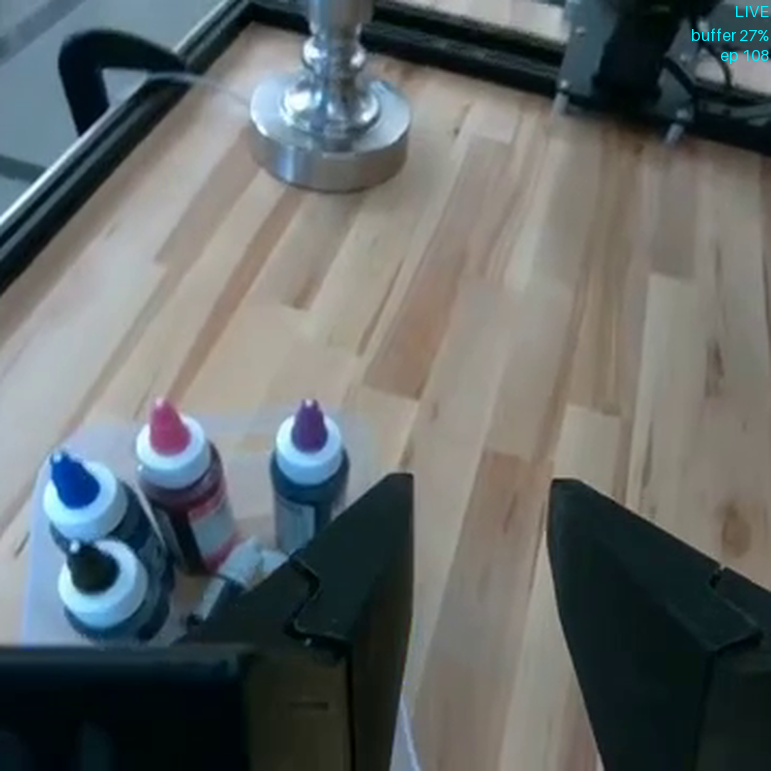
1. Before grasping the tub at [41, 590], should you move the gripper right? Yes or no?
no
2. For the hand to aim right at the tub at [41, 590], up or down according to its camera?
down
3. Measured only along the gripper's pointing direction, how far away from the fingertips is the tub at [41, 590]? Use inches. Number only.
7.4
